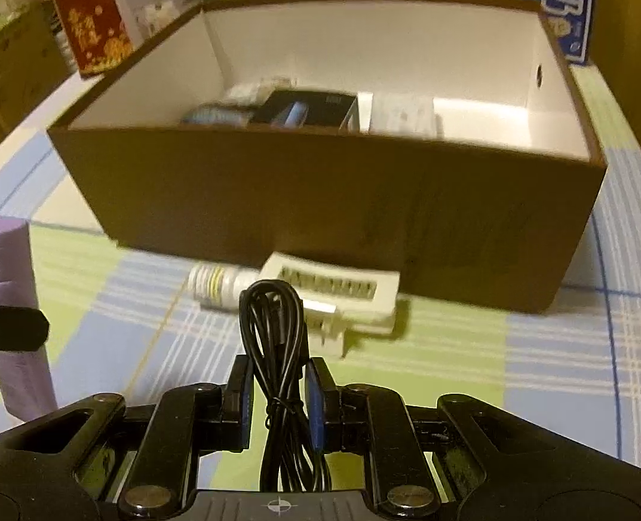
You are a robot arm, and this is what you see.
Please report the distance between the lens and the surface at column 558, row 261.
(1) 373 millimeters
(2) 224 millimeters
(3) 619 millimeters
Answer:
(2) 224 millimeters
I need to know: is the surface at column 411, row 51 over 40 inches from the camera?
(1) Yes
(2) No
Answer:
(2) No
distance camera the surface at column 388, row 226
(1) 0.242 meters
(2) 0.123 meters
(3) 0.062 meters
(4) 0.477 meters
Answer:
(1) 0.242 meters
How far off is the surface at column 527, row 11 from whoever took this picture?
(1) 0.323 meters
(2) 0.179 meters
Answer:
(1) 0.323 meters
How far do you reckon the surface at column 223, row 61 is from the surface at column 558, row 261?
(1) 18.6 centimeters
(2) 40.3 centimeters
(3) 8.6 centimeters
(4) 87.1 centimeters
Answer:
(2) 40.3 centimeters
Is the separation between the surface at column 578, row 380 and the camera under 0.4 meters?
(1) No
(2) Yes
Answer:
(2) Yes
